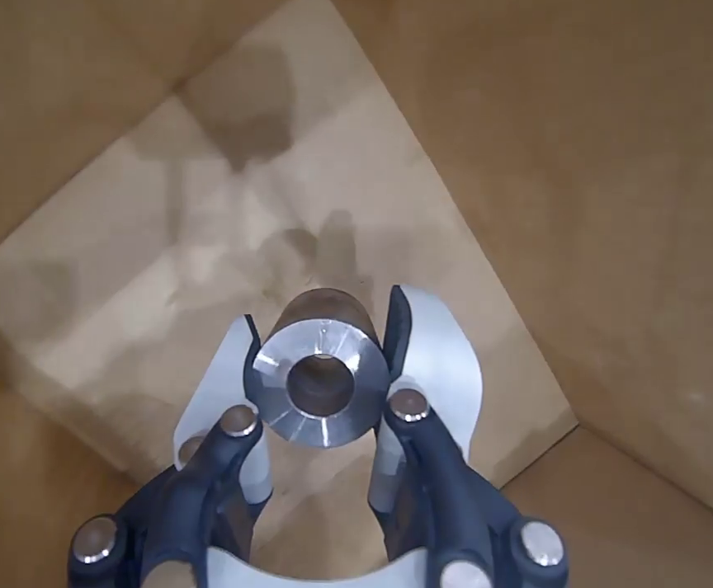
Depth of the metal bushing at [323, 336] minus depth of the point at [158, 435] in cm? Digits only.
-9.6
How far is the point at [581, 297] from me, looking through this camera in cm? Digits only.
16.5
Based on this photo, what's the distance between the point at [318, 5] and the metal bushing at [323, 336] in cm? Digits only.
15.9
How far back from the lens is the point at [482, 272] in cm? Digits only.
22.3
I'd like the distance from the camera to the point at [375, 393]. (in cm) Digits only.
10.7
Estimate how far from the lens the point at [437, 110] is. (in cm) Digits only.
16.4
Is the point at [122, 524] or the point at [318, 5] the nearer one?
point at [122, 524]
